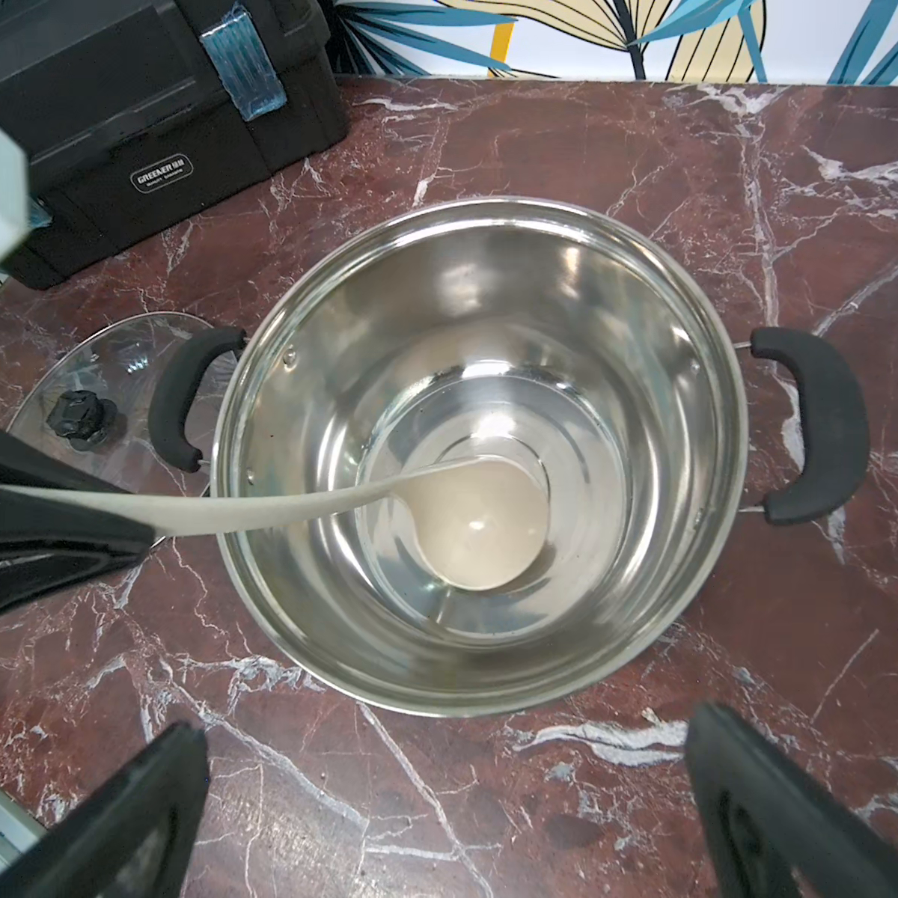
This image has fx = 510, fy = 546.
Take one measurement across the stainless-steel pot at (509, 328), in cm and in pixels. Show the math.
Actual size ≈ 25.7 cm
Edge pixels: (212, 456), (746, 456)
Size in pixels = 746 - 212 = 534 px
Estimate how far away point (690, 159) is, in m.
0.436
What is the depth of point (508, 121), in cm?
50.7
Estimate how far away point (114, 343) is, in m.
0.498
